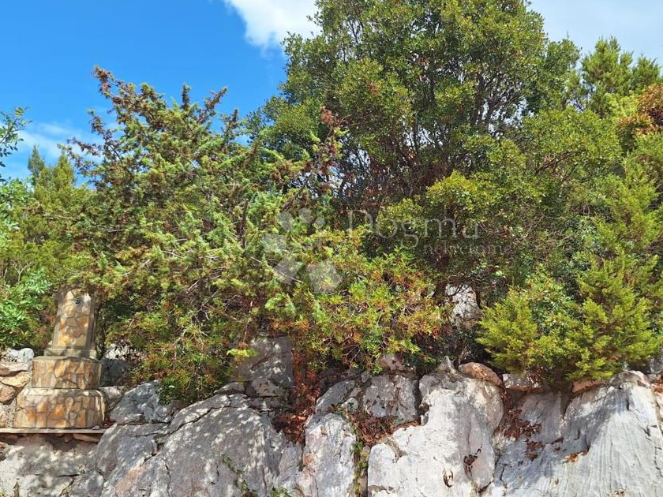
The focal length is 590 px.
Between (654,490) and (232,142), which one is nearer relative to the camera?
(654,490)

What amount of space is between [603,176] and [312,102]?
215 inches

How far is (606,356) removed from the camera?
7.85 meters

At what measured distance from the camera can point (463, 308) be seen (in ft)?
35.9

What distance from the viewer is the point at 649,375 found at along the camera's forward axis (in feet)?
28.8

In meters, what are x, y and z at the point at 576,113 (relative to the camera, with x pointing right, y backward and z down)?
(4.06, -9.42, -2.25)

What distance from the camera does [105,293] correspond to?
10082mm

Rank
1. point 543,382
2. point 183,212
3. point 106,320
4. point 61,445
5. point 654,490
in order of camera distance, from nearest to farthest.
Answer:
point 654,490
point 543,382
point 183,212
point 61,445
point 106,320

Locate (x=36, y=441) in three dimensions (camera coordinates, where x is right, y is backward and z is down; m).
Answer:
(-5.67, -11.96, 3.74)

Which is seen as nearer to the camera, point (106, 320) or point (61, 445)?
point (61, 445)

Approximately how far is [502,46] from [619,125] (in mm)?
3318

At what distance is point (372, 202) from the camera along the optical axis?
10.7 meters

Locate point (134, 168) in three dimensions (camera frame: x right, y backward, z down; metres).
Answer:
(-3.70, -11.54, -1.52)

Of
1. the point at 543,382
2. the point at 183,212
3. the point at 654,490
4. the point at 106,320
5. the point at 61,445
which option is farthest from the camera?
the point at 106,320

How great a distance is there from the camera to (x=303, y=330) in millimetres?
8311

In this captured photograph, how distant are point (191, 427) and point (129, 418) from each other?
216 centimetres

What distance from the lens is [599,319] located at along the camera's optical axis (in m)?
7.72

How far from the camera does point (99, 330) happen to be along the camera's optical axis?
49.4 ft

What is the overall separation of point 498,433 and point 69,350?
8788mm

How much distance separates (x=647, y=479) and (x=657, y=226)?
3.64 m

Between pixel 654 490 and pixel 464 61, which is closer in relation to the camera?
pixel 654 490

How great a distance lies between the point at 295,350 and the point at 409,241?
100 inches

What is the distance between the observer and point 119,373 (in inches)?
595
